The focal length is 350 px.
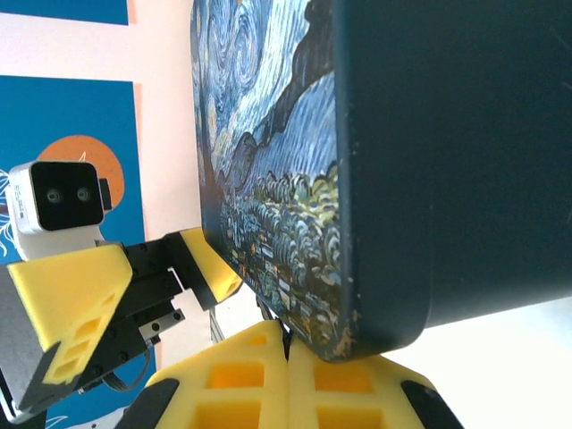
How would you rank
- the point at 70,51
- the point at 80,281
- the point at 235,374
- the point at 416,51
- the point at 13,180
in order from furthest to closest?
the point at 70,51 → the point at 13,180 → the point at 80,281 → the point at 235,374 → the point at 416,51

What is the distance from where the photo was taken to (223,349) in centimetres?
7.5

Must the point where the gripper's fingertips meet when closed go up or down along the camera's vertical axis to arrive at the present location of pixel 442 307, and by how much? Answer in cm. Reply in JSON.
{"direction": "up", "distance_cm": 1.8}

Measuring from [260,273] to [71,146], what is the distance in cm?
72.2

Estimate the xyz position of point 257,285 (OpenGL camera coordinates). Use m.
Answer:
(-0.007, -0.020, -0.098)

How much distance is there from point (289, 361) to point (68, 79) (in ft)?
2.55

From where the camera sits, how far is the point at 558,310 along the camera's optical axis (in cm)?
9.4

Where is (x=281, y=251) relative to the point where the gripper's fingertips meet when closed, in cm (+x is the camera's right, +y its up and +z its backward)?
(-0.2, 2.6, 1.8)

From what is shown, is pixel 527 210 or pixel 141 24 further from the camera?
pixel 141 24

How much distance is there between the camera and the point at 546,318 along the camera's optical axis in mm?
97

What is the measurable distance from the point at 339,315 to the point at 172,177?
2.415ft

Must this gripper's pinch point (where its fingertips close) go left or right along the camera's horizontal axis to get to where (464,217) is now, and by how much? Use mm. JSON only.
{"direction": "right", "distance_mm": 28}

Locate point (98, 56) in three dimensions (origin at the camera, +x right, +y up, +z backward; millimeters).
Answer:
(-361, 307, -677)

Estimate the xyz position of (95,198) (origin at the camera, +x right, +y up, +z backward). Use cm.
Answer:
(-12.4, 1.0, -22.9)

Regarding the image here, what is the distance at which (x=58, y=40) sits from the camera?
651mm

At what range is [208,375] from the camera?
66 millimetres

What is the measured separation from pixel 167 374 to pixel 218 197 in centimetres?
8.2

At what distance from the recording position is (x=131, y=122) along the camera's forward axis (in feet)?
2.32

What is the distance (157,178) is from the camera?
0.73 m

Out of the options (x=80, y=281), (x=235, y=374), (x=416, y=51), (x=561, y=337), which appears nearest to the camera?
(x=416, y=51)

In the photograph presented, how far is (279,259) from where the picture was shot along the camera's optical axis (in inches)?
3.08

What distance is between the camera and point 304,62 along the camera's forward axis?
5.9 cm

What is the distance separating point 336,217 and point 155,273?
0.710ft

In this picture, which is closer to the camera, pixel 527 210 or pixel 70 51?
pixel 527 210

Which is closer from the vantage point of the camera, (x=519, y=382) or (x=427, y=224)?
(x=427, y=224)

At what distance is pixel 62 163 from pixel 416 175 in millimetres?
227

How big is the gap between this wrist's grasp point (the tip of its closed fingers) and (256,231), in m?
0.03
